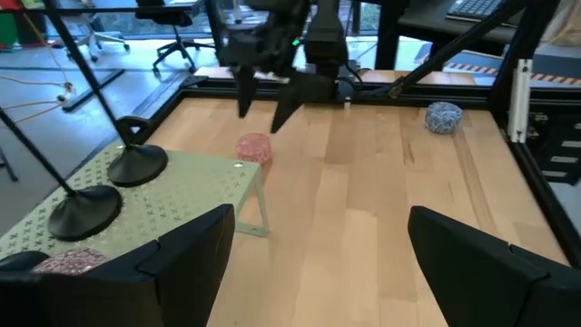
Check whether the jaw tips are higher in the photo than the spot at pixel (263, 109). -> No.
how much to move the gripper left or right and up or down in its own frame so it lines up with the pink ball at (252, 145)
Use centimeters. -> Left: 8.5 cm; down: 9.1 cm.
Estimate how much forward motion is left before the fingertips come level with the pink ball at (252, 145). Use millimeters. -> 416 mm.
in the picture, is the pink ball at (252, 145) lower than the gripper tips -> No.
